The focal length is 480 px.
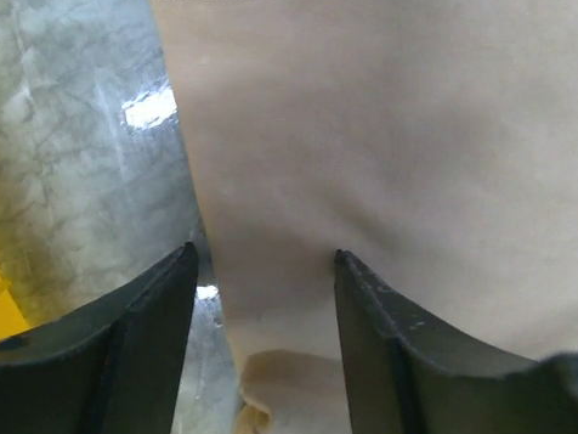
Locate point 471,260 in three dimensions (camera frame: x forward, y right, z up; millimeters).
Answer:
(154, 59, -14)

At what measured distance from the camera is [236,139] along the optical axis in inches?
5.53

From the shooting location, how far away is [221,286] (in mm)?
156

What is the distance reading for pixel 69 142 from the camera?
0.141 meters

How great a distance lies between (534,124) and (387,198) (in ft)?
0.157

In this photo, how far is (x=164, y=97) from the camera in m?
0.137

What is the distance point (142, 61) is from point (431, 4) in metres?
0.082

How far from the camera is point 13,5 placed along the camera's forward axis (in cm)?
12.8

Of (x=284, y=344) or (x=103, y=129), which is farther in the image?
(x=284, y=344)

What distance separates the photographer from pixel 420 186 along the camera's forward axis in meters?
0.145

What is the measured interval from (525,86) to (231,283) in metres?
0.107

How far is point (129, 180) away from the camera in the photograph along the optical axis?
14.5cm

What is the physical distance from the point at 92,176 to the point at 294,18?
0.251 ft

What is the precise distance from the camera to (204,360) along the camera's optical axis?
167mm

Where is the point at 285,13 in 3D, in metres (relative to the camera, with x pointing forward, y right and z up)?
(0.129, -0.001, 0.056)

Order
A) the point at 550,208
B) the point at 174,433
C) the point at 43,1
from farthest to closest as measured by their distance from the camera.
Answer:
1. the point at 174,433
2. the point at 550,208
3. the point at 43,1

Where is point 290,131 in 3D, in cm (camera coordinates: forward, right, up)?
(13.9, 0.1, 2.5)

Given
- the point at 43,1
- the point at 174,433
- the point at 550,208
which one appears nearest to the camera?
the point at 43,1

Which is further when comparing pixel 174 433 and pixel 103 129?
pixel 174 433

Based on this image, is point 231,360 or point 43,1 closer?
point 43,1

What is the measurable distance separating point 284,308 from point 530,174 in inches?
3.44

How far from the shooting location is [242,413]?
0.556ft

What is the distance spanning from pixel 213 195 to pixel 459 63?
8.2 centimetres
